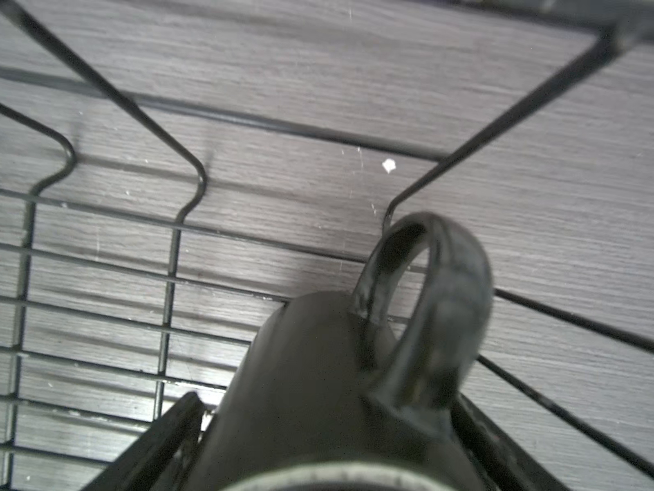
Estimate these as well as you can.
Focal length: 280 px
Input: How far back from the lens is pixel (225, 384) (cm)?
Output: Around 16.8 centimeters.
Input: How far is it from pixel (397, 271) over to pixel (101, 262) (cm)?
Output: Around 16.8 centimeters.
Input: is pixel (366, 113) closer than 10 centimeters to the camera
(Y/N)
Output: N.
